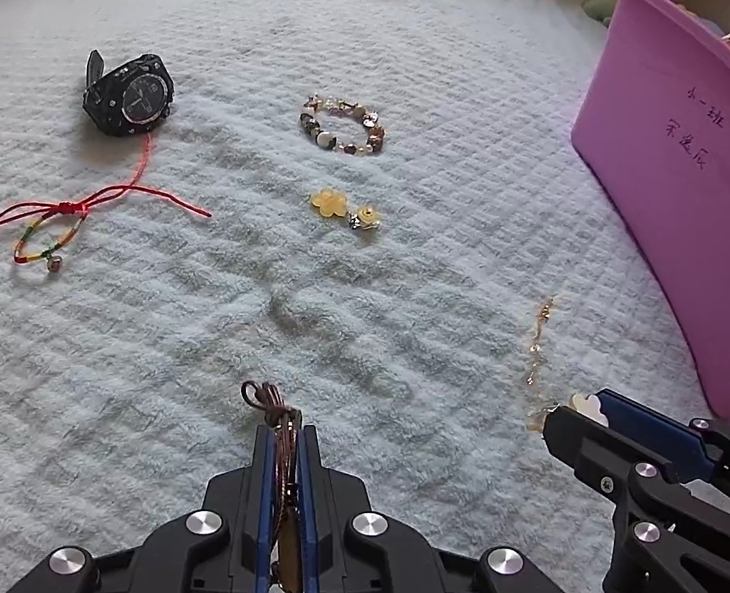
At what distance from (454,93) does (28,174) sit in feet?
1.188

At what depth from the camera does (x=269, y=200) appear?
241mm

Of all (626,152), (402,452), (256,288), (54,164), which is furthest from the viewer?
(626,152)

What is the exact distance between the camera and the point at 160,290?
197 millimetres

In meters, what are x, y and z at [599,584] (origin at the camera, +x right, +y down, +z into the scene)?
(0.127, 0.137, 0.161)

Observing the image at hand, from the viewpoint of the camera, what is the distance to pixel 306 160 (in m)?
0.270

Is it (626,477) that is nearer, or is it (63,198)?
(626,477)

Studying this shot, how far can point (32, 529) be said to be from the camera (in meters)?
0.120

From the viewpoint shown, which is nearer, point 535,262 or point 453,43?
point 535,262

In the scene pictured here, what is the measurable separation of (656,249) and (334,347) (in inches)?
10.71

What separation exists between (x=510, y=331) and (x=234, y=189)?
175 mm

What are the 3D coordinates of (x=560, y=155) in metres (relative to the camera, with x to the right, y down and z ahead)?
(0.182, -0.129, 0.358)

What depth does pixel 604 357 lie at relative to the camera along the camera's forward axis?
23.7 cm

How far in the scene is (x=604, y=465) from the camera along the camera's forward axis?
112 mm

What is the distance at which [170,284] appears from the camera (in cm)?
20.0

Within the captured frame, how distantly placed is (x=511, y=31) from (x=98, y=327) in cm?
66.9

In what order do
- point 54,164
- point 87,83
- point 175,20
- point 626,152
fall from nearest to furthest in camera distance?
point 54,164
point 87,83
point 626,152
point 175,20

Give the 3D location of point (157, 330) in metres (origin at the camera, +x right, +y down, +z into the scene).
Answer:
(-0.095, 0.015, 0.185)

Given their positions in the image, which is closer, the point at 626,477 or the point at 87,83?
the point at 626,477

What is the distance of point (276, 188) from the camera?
0.247 m

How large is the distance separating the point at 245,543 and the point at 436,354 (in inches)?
5.97

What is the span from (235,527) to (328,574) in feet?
0.070

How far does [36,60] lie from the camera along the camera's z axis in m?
0.311
